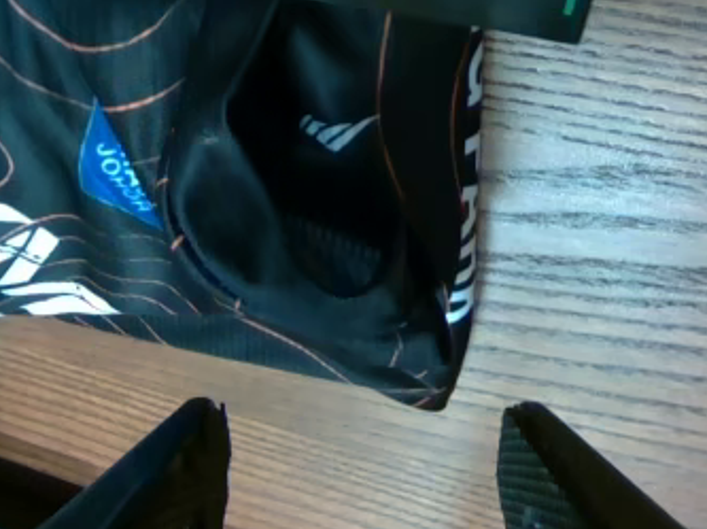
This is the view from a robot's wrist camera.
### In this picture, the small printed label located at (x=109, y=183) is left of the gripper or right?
Left

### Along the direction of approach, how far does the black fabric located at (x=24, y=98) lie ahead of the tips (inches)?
2.4 inches

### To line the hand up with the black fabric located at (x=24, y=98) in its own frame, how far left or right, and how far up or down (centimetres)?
Left 6.9 centimetres, up 2.9 centimetres

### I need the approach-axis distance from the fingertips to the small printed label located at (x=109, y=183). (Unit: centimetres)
6.1 centimetres

